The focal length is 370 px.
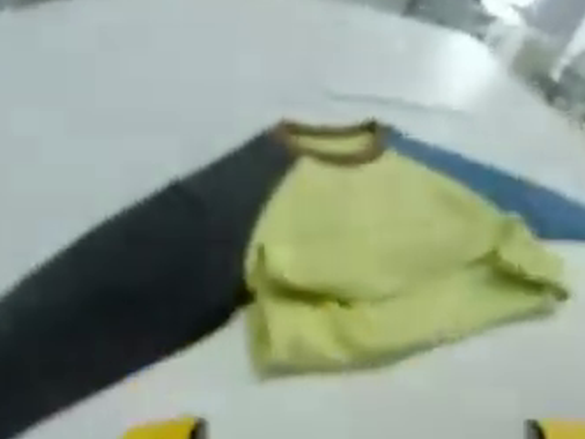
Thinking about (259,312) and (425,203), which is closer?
(259,312)

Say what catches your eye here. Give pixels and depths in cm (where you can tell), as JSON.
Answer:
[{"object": "round white table", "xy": [50, 101]}, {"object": "yellow long-sleeved shirt", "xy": [376, 268], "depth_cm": 29.1}]

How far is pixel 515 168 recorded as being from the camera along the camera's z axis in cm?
50.3

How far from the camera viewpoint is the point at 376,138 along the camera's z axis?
1.447 feet

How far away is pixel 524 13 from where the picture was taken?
3.63m

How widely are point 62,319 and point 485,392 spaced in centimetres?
32.5

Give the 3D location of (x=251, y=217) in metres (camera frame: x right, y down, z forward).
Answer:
(-0.035, -0.002, 0.316)

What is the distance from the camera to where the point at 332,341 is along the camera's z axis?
9.75 inches

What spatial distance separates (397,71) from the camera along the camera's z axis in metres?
0.65

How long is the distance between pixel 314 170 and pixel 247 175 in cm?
6.9

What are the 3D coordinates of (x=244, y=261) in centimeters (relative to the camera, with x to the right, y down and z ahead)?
(-3.7, 3.1, 28.4)

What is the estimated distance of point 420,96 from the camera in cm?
58.6

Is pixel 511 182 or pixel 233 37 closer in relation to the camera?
pixel 511 182

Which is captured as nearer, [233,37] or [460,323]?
[460,323]

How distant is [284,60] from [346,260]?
401mm

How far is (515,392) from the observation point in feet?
0.81

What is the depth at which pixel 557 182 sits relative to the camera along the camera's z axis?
517 mm

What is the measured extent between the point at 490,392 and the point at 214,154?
336mm
